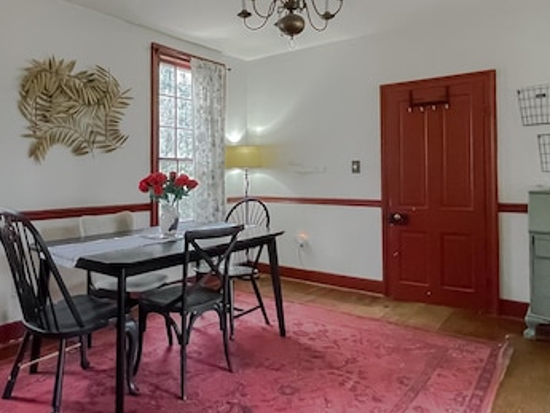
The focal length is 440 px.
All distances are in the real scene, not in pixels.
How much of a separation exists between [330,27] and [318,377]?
3.00 metres

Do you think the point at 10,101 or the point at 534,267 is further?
the point at 534,267

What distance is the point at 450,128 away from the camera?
13.3ft

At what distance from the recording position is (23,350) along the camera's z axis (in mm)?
2151

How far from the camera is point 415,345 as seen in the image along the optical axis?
322 cm

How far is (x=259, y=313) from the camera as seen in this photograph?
148 inches

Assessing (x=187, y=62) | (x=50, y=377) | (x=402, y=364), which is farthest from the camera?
(x=187, y=62)

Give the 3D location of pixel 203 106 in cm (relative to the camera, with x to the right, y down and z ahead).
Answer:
(-75, -104, 438)

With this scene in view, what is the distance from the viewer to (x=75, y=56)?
10.5 feet

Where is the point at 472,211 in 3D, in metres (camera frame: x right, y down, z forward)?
(1.63, 0.02, 4.01)

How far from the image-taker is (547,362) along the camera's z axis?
3050 millimetres

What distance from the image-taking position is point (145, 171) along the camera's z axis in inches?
153

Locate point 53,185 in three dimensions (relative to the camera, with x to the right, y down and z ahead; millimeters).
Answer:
(-1680, -157, 3121)

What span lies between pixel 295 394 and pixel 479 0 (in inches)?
126

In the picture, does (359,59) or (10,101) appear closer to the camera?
(10,101)

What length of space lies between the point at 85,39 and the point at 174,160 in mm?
1434

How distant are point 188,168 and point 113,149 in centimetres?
103

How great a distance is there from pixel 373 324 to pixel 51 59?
3.17 m

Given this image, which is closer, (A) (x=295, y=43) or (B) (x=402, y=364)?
(B) (x=402, y=364)

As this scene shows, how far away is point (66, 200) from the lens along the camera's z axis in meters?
3.22

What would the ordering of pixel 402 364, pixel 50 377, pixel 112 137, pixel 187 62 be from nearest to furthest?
pixel 50 377 < pixel 402 364 < pixel 112 137 < pixel 187 62

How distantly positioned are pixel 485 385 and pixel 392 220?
74.0 inches

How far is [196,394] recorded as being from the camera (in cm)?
235
